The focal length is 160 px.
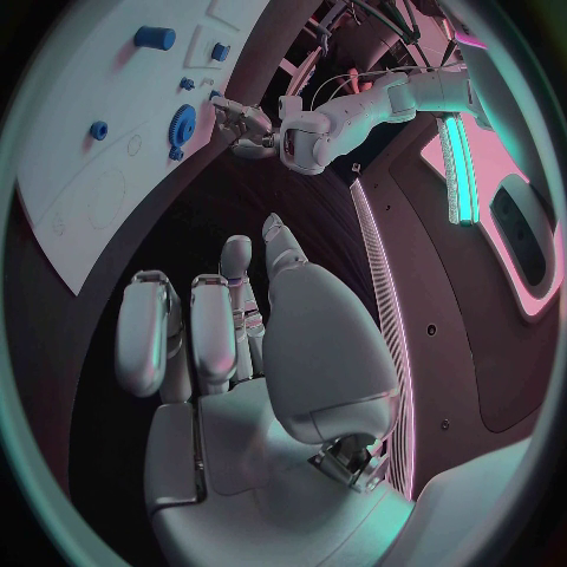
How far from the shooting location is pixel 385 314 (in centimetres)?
127.1

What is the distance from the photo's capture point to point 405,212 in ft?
4.868

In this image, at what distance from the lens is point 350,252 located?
1446 mm

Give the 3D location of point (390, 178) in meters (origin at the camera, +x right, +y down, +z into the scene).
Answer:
(1.696, -1.269, 1.872)

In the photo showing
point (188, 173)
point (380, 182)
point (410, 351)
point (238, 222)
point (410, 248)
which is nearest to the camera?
point (188, 173)

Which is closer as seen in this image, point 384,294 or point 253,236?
point 253,236

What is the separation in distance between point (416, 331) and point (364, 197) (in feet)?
6.448

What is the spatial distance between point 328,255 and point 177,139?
1.114 metres

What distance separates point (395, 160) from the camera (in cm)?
187.8

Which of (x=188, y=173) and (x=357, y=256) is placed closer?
(x=188, y=173)

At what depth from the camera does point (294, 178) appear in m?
1.373

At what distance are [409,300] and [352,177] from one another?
2388 millimetres

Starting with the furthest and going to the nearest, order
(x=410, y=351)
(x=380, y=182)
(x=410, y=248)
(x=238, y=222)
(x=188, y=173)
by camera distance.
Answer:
(x=380, y=182) → (x=410, y=248) → (x=410, y=351) → (x=238, y=222) → (x=188, y=173)

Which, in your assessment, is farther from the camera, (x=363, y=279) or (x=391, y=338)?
(x=363, y=279)

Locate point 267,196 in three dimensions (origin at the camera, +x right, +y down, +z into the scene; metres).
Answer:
(-0.074, -0.462, 1.002)

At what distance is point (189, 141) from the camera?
23.8cm

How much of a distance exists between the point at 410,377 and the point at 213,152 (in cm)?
159.8

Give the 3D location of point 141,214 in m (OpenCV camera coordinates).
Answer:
(-0.245, -0.098, 0.211)

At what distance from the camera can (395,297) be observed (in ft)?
4.209

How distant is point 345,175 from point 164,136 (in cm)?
331.4

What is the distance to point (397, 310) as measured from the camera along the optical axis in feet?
3.957

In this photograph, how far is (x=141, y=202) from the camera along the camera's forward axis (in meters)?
0.198

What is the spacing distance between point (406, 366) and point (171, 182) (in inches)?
60.72
